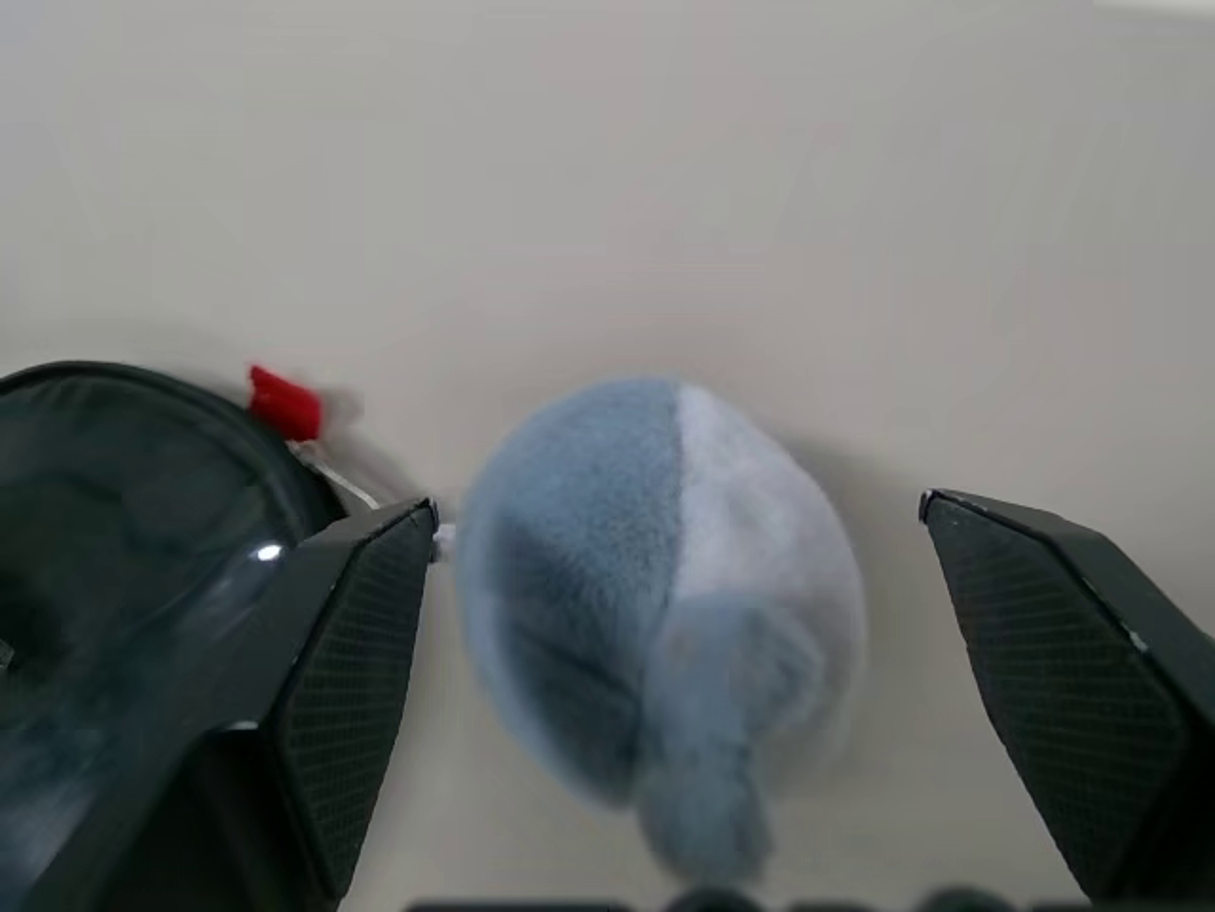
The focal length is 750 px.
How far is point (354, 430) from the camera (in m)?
0.179
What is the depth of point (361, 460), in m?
0.175
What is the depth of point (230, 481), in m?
0.166
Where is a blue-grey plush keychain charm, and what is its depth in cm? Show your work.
Location: (659, 578)
Edges: (546, 763), (792, 461)
Apparent size = sqrt((792 - 546)^2 + (763 - 461)^2) = 390 px
True size ≈ 5.5 cm
Depth = focal length * true size / apparent size = 750 * 5.5 / 390 = 10.6 cm
